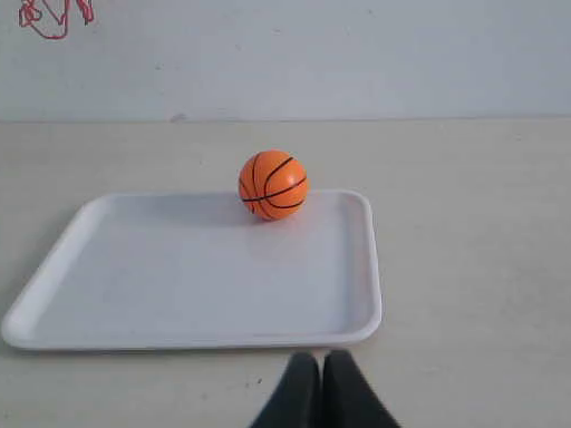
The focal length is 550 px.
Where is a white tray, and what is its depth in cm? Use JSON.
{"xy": [190, 291], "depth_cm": 41.1}
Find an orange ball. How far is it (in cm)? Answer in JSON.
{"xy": [272, 184], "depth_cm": 44.7}
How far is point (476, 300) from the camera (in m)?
0.393
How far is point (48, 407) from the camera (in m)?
0.328
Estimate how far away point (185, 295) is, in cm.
40.6
